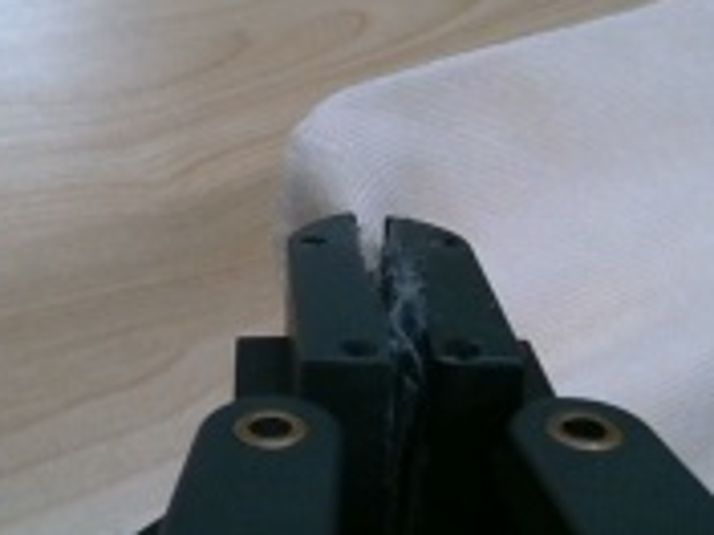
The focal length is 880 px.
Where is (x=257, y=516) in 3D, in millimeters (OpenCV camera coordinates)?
(-7, 18, 64)

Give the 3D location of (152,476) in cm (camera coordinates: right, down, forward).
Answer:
(-4.1, 4.1, 17.0)

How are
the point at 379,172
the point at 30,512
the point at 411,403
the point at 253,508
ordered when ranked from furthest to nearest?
the point at 30,512 → the point at 379,172 → the point at 411,403 → the point at 253,508

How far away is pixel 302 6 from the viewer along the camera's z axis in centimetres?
27.8

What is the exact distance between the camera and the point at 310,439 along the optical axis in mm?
74

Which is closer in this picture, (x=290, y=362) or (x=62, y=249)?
(x=290, y=362)

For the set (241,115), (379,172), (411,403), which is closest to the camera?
(411,403)

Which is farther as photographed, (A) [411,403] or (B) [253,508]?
(A) [411,403]

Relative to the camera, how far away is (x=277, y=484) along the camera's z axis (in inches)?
2.66

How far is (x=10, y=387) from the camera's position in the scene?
174mm

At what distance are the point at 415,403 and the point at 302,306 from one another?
0.015 m

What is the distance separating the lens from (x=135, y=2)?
26.0 cm

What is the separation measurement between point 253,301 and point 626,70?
0.312 feet

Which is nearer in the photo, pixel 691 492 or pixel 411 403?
pixel 691 492

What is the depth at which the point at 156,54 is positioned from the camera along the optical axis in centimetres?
24.8

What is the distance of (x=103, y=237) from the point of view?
20.3cm

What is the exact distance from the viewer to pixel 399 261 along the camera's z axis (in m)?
0.105

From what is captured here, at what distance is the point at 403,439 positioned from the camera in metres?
0.087

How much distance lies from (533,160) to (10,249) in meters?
0.120

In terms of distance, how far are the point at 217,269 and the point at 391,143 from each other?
0.086 meters

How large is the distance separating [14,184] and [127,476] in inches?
3.19

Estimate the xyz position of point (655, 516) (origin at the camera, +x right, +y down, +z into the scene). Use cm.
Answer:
(2.1, 1.8, 6.5)
